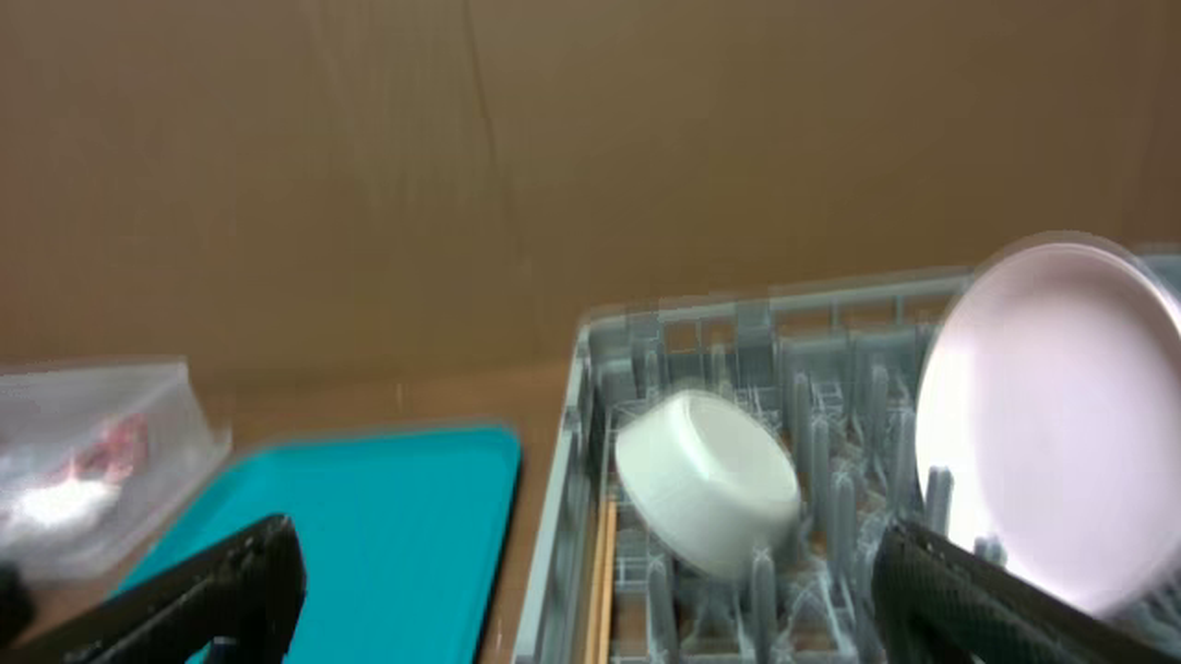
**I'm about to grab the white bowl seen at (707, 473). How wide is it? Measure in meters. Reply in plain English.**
Something like 0.10 meters.

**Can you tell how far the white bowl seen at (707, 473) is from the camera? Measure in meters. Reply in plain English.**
I'd say 0.32 meters.

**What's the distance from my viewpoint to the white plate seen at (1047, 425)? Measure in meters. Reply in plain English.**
Roughly 0.32 meters.

